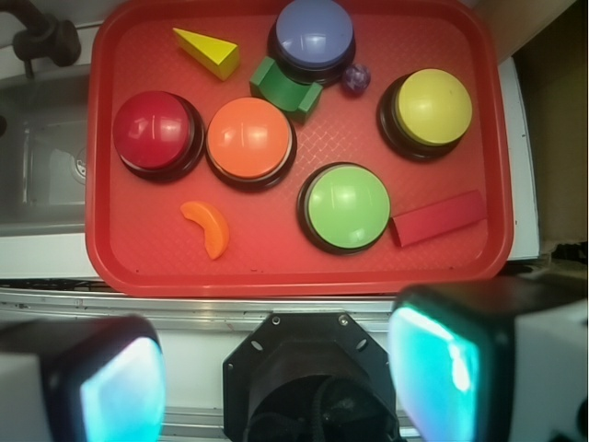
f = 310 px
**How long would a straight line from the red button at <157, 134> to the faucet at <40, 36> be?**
0.173 meters

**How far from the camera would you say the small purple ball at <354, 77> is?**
Roughly 0.272 meters from the viewpoint.

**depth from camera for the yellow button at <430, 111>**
It's roughly 0.263 meters from the lens.

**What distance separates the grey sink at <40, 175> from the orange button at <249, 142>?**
Somewhere around 0.234 meters.

